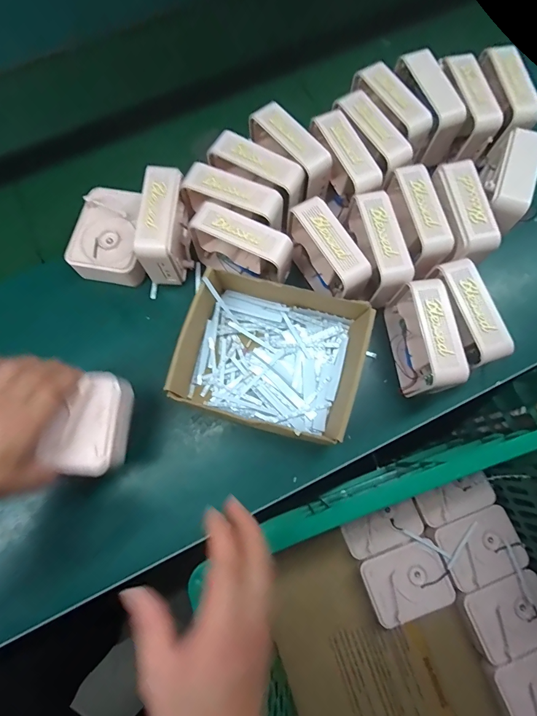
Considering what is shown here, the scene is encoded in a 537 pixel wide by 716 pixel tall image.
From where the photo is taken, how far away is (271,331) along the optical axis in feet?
1.67

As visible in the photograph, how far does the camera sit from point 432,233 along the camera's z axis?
439mm

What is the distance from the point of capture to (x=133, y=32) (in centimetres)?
79.8

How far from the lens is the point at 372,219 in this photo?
0.44 metres

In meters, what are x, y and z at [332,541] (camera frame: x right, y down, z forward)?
(0.109, 0.313, 0.632)

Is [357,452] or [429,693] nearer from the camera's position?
[357,452]

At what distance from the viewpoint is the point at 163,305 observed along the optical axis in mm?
530

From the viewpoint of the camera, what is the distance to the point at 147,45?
2.644 ft

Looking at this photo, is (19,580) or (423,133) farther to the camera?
(423,133)

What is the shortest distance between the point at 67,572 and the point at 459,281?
0.58 m

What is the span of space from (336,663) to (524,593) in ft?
1.01

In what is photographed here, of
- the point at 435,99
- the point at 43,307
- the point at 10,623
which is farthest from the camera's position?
the point at 43,307

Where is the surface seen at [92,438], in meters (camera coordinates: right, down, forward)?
(-0.183, 0.084, 0.386)

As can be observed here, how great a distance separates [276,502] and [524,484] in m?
0.36

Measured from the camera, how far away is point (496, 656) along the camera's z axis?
54.6cm

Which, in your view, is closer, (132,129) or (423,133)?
(423,133)

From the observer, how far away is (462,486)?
0.61 m

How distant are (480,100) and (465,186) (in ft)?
0.43

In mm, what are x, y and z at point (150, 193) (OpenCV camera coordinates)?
(-144, -200, 450)

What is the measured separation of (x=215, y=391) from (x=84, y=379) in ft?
0.52

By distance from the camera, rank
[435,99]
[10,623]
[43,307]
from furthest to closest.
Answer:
1. [43,307]
2. [435,99]
3. [10,623]

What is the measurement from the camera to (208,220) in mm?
443

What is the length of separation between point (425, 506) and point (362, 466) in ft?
0.38
